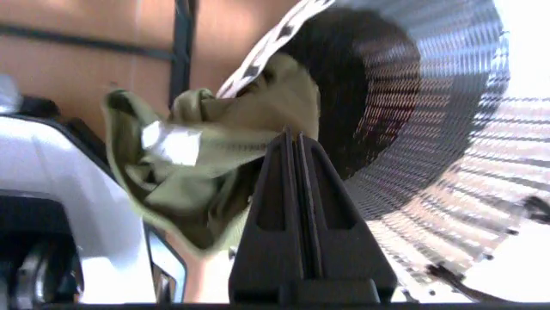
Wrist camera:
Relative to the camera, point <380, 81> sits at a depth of 679 millimeters.
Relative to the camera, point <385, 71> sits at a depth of 657 millimeters.
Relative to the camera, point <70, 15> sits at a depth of 504 millimeters.
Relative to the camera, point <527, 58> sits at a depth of 413 millimeters.
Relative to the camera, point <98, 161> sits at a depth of 366 millimeters.
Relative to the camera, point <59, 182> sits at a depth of 356 millimeters.
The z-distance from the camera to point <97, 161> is 365 millimeters.
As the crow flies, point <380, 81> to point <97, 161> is 616 millimeters.
